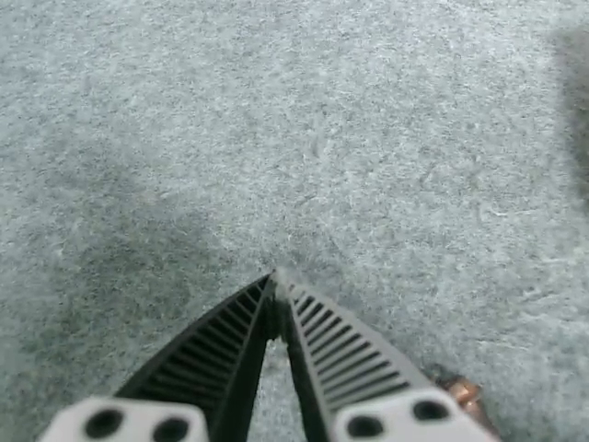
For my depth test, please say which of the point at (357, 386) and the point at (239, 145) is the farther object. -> The point at (239, 145) is farther.
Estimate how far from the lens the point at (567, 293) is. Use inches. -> 8.1 in, roughly.
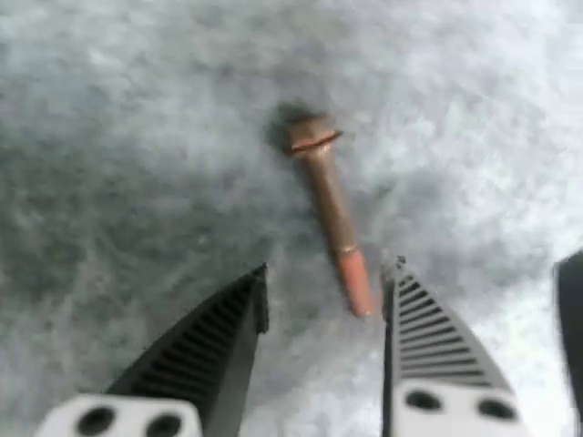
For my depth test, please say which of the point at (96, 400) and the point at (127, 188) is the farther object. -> The point at (127, 188) is farther.
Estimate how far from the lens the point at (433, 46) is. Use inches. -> 5.8 in, roughly.
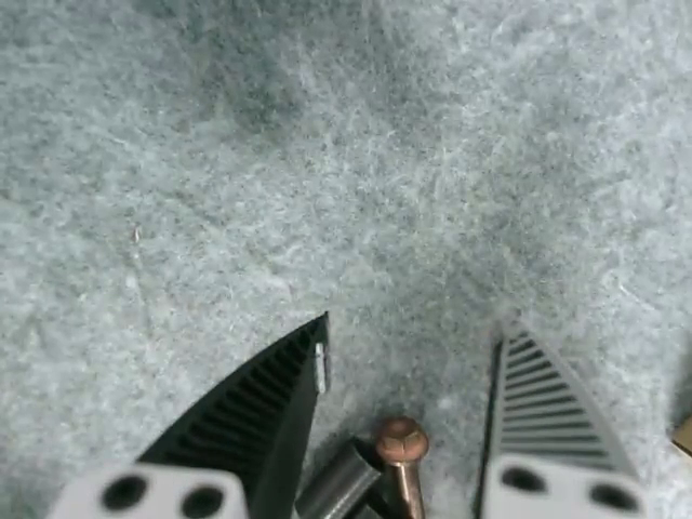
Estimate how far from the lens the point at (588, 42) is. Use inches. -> 6.9 in, roughly.
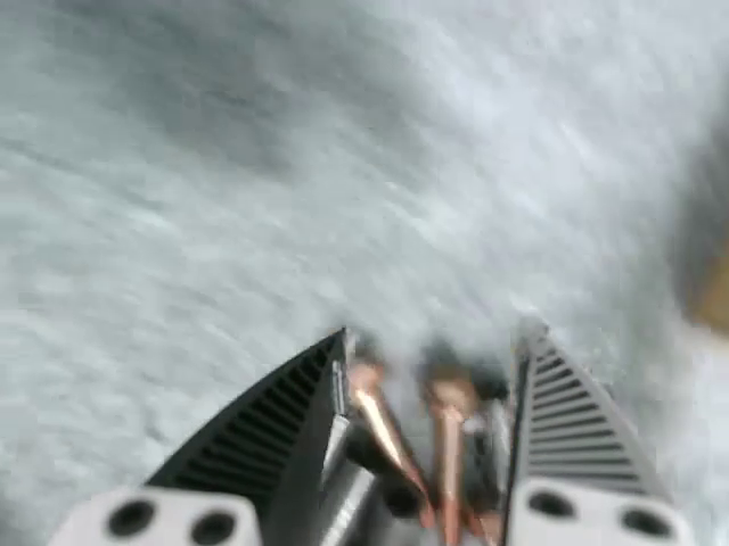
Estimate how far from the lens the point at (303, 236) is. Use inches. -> 6.5 in, roughly.
